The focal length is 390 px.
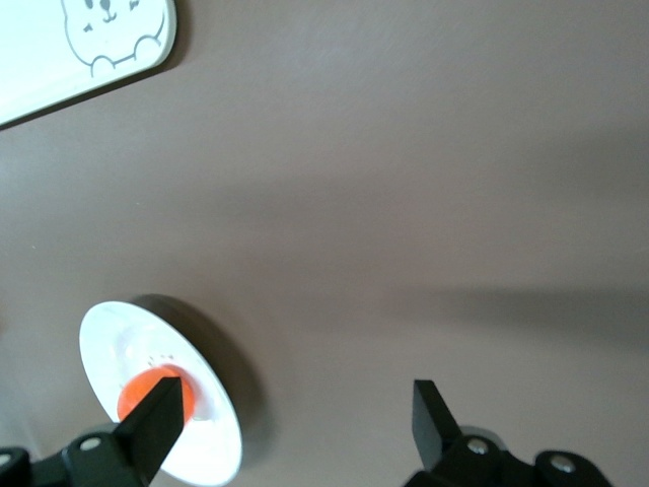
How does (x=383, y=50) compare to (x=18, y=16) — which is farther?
(x=18, y=16)

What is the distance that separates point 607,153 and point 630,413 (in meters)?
0.151

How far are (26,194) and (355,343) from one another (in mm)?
414

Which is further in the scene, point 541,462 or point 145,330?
point 145,330

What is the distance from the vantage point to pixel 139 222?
1.211 ft

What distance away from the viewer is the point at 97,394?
1.516ft

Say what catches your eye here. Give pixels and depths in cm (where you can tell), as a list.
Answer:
- plate (208, 446): 41.1 cm
- orange (141, 391)

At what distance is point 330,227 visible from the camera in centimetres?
27.5

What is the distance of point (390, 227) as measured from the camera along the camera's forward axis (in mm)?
254

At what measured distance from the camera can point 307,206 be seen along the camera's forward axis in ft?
0.910

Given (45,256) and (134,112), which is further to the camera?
(45,256)

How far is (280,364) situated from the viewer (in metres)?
0.346

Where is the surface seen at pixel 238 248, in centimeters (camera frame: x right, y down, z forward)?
(-7.2, 0.2, 32.1)

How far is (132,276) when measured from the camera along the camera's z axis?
404 millimetres

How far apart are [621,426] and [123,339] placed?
44.4 centimetres

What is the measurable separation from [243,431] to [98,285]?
229mm

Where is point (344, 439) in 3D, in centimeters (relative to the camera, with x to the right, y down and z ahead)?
(1.5, 17.1, 34.2)

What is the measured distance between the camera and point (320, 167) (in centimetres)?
26.2
